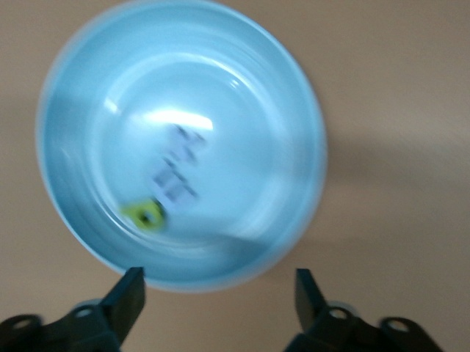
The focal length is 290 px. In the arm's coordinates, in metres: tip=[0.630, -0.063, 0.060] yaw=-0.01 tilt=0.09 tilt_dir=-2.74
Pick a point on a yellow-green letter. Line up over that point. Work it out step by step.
Yellow-green letter: at (144, 214)
Going straight down, the gripper lands at: (229, 251)
Error right in the image ≈ -0.066 m
Error up in the image ≈ 0.027 m
Image right, in the arm's axes = (cos(yaw), sin(yaw)) = (cos(-0.01), sin(-0.01)) = (1.000, -0.010)
Image up, in the arm's axes = (-sin(yaw), cos(yaw)) = (0.010, 1.000)
Move = error right × image right + error up × image up = -0.066 × (1.000, -0.010) + 0.027 × (0.010, 1.000) = (-0.066, 0.028) m
New position = tip + move = (0.630, -0.063) + (-0.066, 0.028) = (0.564, -0.035) m
Distance to move = √((-0.066)² + 0.028²) = 0.072 m
Lined up already (within 0.02 m)? 0.072 ≥ 0.02, so no
